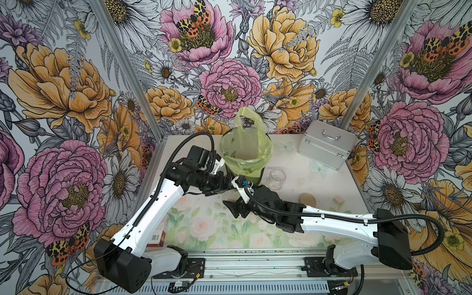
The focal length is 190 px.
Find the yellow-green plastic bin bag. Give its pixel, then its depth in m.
(246, 148), 0.987 m
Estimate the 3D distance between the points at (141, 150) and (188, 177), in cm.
68.8
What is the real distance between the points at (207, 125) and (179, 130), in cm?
19.6
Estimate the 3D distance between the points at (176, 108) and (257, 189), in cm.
78.9
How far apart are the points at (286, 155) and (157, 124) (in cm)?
83.8
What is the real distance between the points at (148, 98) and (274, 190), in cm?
86.3
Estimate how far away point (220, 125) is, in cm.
121.3
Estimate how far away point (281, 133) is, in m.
1.280
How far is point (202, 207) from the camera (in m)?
0.922
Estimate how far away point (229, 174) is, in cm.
65.1
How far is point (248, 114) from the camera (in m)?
0.862
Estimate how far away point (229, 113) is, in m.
1.139
